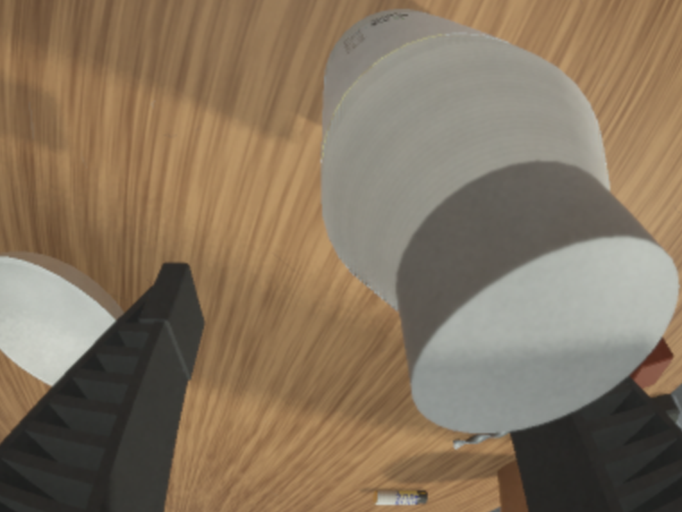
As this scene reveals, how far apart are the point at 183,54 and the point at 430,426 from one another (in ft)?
0.813

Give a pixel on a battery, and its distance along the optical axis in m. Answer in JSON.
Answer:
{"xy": [400, 496], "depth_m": 0.318}

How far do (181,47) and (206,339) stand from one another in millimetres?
132

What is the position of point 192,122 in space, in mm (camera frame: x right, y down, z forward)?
(-47, -43, 117)

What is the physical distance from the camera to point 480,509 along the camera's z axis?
0.407 metres

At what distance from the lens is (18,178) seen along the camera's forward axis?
0.123 meters

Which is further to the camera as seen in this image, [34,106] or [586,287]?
[34,106]

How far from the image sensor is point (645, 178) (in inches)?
5.17

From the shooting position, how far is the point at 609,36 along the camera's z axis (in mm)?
98

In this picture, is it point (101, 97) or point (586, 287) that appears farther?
point (101, 97)

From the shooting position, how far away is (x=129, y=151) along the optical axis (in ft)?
0.397

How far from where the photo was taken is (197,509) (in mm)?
389

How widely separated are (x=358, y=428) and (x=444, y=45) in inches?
9.42

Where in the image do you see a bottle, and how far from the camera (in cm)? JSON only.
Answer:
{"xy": [485, 222], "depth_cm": 3.2}

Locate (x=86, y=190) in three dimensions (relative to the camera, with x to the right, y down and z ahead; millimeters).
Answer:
(-96, -25, 129)

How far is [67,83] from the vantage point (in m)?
0.103

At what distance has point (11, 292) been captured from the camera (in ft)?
0.500

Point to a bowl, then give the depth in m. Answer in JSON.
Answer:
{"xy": [40, 310], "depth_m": 0.165}

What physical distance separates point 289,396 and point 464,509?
1.119ft
